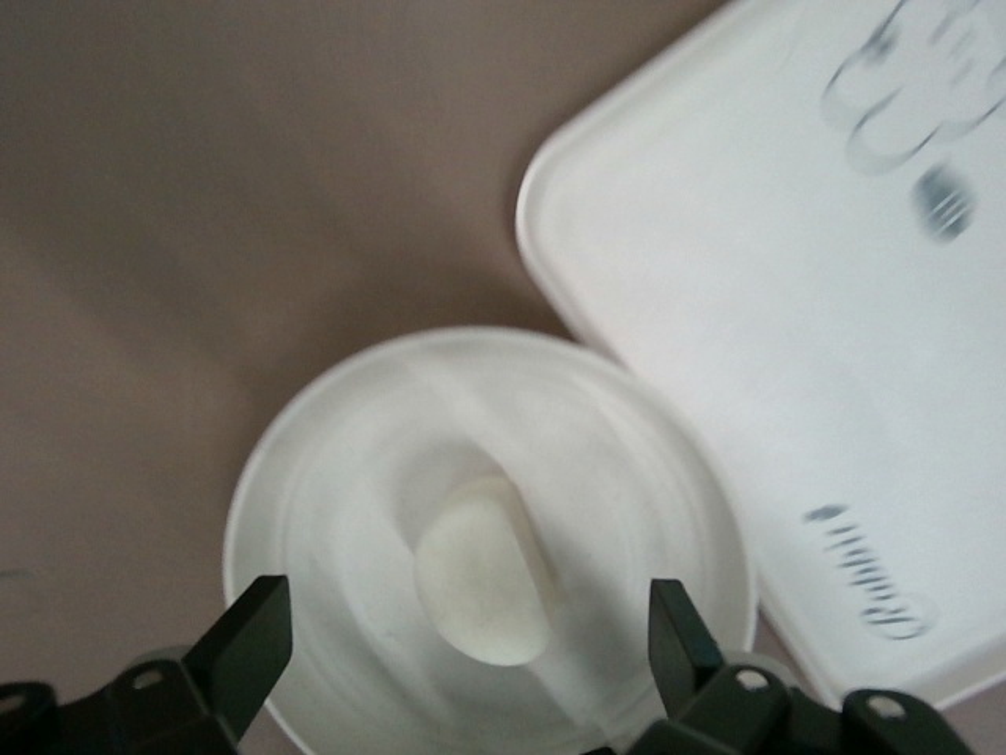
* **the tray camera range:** 0.228 meters
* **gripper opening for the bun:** 0.051 meters
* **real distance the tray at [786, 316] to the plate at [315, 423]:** 0.180 meters
